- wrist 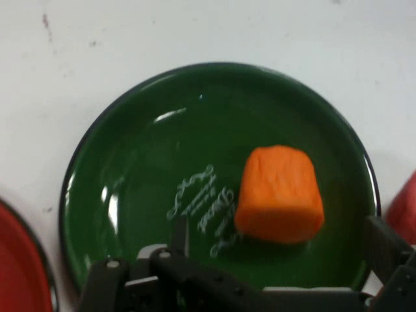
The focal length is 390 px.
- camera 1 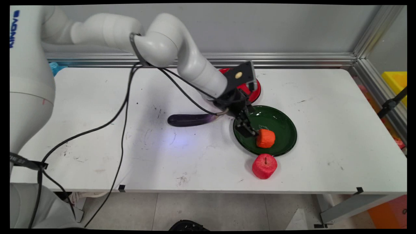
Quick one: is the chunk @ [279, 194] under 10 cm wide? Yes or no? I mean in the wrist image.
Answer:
Yes
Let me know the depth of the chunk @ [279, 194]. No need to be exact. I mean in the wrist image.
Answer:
24 cm.
